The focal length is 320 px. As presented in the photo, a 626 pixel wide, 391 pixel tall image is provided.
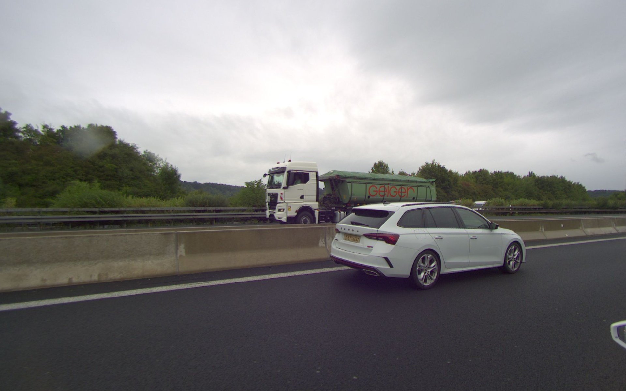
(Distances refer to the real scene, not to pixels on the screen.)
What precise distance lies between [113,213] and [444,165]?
66.2 metres

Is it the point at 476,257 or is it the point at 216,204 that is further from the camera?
the point at 216,204

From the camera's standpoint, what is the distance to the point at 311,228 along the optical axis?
15.9 ft

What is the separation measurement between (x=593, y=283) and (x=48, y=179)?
45931 millimetres

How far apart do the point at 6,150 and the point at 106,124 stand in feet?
45.6

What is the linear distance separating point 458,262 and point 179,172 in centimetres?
4667

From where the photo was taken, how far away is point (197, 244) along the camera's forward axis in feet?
21.8

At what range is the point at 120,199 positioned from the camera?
65.4ft

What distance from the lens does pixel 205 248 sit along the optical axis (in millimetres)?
6700

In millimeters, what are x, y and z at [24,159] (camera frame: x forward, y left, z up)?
(36506, 33089, 4148)

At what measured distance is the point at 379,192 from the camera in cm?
2001

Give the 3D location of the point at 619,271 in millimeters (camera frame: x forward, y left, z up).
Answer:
(7013, -6640, -1554)

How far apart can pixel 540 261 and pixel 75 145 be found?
50275mm

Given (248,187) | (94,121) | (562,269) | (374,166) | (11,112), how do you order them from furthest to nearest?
1. (374,166)
2. (94,121)
3. (11,112)
4. (248,187)
5. (562,269)

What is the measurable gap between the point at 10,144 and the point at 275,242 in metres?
44.5

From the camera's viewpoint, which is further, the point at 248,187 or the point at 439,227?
the point at 248,187

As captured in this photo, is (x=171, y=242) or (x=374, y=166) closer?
(x=171, y=242)

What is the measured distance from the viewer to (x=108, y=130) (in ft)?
153

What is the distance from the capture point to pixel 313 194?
17714 mm

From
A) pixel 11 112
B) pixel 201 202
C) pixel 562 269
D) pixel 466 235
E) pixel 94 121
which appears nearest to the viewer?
pixel 466 235

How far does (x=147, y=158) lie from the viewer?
168ft

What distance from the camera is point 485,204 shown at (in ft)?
122

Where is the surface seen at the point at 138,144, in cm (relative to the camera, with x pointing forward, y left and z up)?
(5011, 2768, 797)
